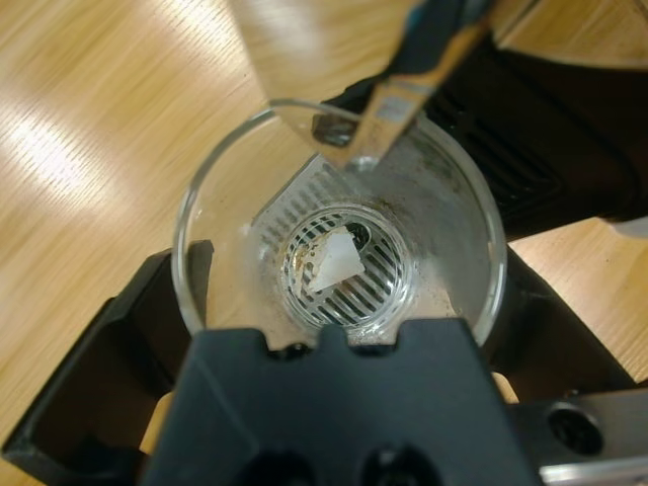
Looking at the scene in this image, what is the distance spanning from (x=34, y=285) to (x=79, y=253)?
0.112ft

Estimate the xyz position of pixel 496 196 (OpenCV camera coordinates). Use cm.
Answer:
(4.3, -1.7, 7.8)

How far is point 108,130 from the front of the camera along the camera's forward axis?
0.188 meters

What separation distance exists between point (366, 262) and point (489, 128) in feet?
0.302

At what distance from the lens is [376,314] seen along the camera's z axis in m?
0.147

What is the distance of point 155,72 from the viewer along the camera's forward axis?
190 mm

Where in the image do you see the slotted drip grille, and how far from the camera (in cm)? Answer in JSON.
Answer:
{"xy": [338, 264], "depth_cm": 14.8}

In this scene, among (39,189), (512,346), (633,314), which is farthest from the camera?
(39,189)

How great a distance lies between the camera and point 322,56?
18.6 cm

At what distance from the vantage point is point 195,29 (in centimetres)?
19.3

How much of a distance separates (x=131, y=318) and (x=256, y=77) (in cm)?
17.3

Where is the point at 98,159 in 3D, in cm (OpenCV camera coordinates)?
(-14.5, -6.4, 18.6)

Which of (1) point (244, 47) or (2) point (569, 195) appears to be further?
(1) point (244, 47)

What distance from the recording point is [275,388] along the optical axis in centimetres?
4.8

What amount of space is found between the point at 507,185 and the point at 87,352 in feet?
0.333

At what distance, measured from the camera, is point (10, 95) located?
0.193 meters

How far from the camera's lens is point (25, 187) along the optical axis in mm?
186

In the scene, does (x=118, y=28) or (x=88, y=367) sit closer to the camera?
(x=88, y=367)
